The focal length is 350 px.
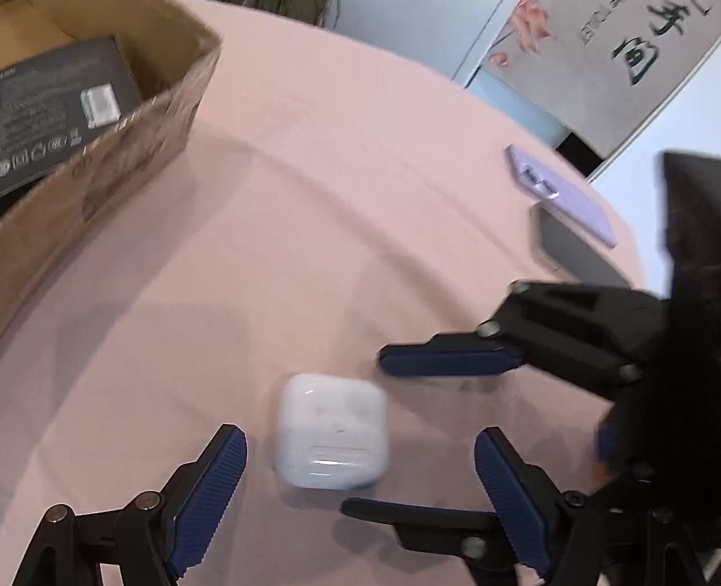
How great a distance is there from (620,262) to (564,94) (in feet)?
4.82

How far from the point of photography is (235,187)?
0.18 m

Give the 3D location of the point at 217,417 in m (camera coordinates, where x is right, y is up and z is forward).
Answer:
(-0.057, -0.048, 0.124)

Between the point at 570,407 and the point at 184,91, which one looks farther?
the point at 570,407

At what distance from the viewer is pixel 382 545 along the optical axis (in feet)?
0.39

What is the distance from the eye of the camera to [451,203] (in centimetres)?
23.8

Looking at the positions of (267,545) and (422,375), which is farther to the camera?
(422,375)

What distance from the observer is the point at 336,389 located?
0.13m

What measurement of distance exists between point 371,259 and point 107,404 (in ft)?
0.48

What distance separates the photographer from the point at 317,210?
0.636 ft

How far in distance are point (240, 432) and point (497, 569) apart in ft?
0.31

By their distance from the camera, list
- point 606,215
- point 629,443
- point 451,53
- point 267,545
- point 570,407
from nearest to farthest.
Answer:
point 629,443, point 267,545, point 570,407, point 606,215, point 451,53

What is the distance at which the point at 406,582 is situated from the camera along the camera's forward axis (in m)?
0.11

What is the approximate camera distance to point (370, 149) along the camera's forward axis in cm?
24.2

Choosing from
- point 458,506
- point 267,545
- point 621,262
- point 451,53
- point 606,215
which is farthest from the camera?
point 451,53

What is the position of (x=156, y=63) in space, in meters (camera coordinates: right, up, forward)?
(-0.119, 0.141, 0.149)

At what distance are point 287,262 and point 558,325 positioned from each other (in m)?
0.13

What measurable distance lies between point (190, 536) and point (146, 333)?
95 mm

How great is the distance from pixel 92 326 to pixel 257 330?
0.08m

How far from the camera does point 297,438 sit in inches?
4.41

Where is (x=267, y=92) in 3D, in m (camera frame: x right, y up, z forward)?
(-0.076, 0.168, 0.248)

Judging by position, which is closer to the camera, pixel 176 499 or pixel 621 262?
pixel 176 499

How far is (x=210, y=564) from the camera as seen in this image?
93 millimetres
